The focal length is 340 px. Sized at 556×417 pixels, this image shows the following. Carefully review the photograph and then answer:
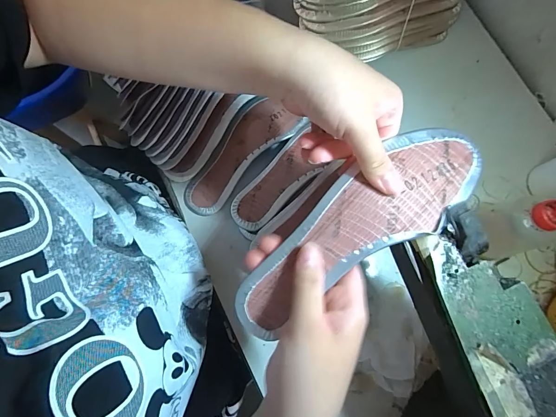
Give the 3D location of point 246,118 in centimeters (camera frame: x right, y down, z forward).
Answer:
(-4.2, -11.9, 44.3)

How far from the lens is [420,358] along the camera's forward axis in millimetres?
399

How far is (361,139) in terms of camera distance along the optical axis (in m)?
0.225

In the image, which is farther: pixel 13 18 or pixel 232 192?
pixel 232 192

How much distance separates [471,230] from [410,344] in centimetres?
20.3

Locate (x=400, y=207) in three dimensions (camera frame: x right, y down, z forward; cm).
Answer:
(9.0, -0.1, 24.7)

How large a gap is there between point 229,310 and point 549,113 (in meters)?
0.515

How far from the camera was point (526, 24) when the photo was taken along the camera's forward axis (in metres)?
0.447

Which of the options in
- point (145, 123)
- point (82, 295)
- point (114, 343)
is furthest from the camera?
point (145, 123)

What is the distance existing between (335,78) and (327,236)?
0.112 m

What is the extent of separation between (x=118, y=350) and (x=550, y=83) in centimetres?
59.0

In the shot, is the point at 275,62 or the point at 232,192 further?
the point at 232,192

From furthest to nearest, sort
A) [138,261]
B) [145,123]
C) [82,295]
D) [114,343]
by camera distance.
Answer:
1. [145,123]
2. [138,261]
3. [82,295]
4. [114,343]

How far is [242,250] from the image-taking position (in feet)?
1.415

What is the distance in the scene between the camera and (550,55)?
1.437 feet

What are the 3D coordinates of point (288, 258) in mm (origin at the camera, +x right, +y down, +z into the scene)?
(9, 39, 263)

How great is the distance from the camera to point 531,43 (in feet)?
1.490

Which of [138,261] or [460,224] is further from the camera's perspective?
[138,261]

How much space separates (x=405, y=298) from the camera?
406 mm

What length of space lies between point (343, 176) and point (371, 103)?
0.188ft

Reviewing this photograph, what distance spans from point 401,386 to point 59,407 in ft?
1.167

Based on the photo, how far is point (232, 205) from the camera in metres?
0.433

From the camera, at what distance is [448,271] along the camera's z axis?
24.8cm
